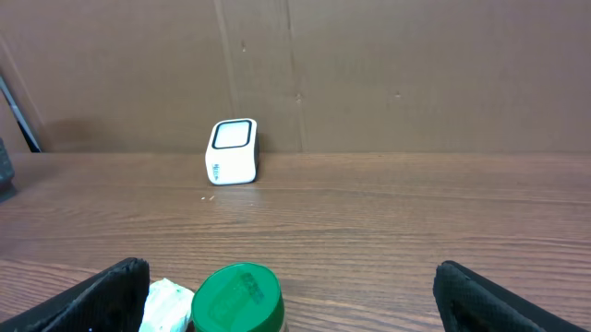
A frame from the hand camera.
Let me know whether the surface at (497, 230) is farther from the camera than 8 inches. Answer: Yes.
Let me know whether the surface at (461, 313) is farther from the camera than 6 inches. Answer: No.
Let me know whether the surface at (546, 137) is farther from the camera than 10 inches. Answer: Yes.
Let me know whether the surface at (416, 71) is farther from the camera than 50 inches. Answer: No.
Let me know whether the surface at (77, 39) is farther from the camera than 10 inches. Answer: Yes.
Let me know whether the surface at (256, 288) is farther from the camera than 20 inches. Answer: No.
